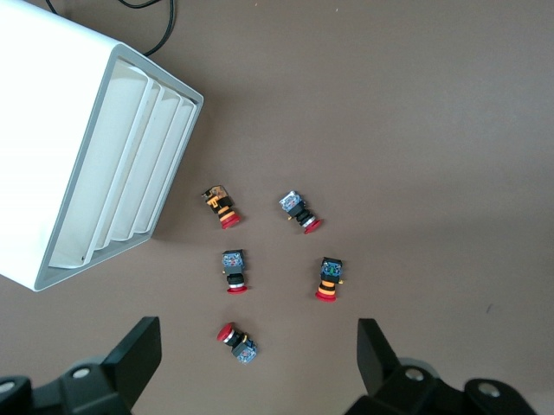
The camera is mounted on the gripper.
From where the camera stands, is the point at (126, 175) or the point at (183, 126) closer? the point at (126, 175)
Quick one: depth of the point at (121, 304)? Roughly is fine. 67 centimetres
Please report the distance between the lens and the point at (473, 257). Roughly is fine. 61 centimetres
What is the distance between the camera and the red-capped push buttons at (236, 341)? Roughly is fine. 64 centimetres
